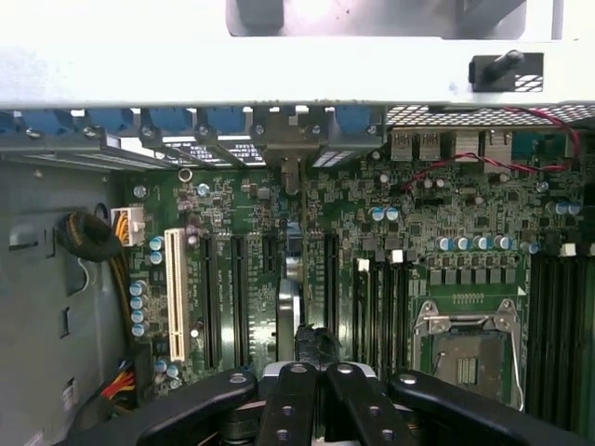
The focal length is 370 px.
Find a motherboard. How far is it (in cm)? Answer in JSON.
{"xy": [410, 268], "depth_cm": 24.1}
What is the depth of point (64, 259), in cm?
18.8
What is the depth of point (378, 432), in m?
0.074
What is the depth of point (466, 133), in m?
0.214
